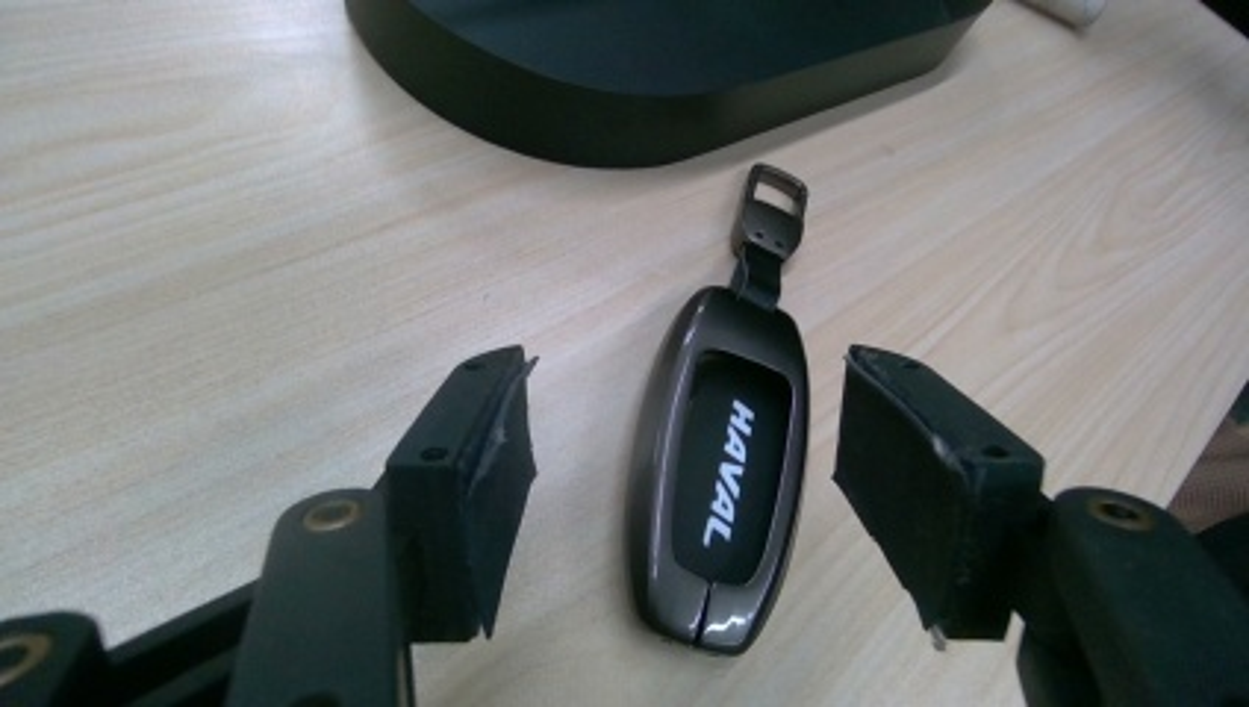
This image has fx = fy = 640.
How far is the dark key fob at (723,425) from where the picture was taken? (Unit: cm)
15.2 cm.

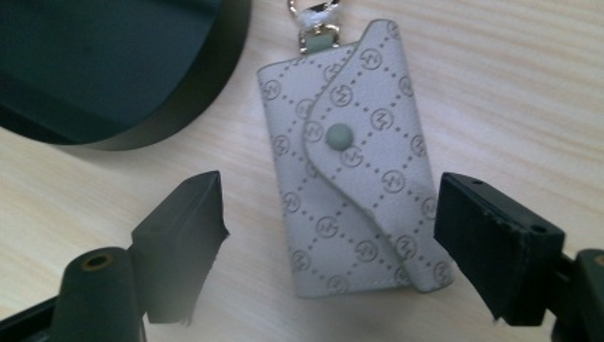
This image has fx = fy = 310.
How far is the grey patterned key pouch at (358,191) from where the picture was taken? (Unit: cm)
11.6 cm.

